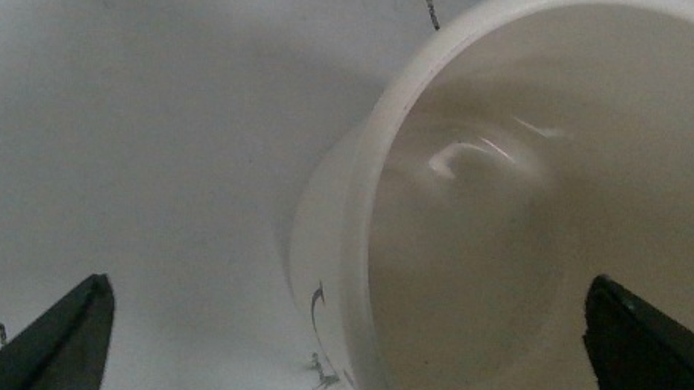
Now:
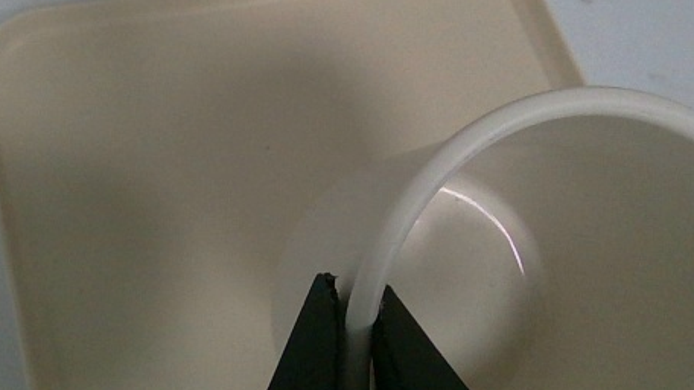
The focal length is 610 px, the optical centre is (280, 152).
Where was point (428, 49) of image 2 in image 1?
out of view
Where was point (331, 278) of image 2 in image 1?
on the gripper
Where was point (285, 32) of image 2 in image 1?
out of view
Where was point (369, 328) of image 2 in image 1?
on the gripper
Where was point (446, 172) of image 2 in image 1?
moved
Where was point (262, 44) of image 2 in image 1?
out of view
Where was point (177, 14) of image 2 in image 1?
out of view
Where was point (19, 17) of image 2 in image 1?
out of view
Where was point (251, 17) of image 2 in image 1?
out of view
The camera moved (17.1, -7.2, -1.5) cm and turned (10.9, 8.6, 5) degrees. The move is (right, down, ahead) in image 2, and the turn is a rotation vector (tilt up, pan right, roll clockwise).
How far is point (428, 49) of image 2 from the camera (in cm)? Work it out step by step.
In image 1: out of view, so can't triangulate
Depth by eye ≈ 32.1 cm
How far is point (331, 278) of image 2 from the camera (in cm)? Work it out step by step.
In image 1: it moves with the camera, so can't triangulate
Depth by eye ≈ 9.7 cm
